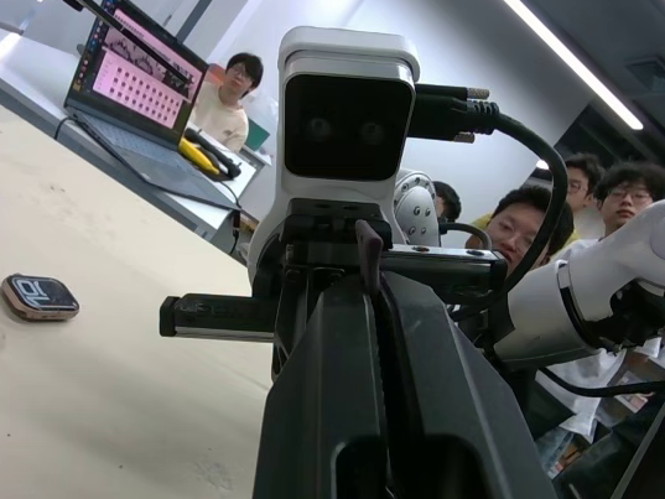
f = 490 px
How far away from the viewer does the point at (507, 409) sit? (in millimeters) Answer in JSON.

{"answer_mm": 63}

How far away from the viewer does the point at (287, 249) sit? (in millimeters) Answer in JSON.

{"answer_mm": 160}

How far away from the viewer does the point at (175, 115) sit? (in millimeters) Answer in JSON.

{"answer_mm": 1038}

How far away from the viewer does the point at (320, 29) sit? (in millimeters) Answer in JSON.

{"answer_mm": 153}

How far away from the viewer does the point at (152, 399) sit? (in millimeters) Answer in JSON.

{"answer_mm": 304}

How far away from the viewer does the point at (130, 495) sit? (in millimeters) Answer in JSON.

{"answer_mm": 231}

